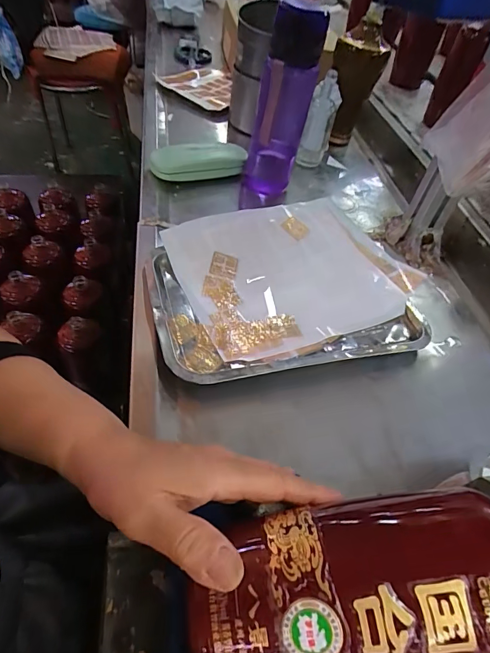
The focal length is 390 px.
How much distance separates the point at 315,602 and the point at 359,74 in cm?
77.5

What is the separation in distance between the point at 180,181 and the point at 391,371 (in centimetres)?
41.5

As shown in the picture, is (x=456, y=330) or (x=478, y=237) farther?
(x=478, y=237)

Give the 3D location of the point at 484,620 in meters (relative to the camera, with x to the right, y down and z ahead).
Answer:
(0.101, 0.125, 0.164)

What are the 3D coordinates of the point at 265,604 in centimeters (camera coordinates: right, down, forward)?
(0.9, 12.6, 17.1)

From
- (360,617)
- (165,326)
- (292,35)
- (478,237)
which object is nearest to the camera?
(360,617)

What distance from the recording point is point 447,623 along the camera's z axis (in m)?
0.163

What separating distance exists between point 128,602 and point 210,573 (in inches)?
4.31

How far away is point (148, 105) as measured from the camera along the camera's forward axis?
86.0cm

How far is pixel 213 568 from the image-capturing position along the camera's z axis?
0.579 feet

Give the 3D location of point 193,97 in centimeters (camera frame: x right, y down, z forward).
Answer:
(-10.5, -45.6, 81.4)

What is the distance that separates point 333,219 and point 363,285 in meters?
0.120

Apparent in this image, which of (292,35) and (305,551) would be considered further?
(292,35)

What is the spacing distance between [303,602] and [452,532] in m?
0.084

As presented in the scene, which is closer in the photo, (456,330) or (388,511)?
(388,511)

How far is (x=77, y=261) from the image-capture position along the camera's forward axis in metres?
0.807

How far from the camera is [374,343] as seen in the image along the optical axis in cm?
45.2

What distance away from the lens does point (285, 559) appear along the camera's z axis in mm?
182

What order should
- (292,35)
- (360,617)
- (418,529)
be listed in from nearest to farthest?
(360,617) → (418,529) → (292,35)

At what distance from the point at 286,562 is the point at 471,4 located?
0.433 meters

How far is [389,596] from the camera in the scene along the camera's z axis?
0.548 feet

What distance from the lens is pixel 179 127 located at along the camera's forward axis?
34.52 inches

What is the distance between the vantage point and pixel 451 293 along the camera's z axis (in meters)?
0.551
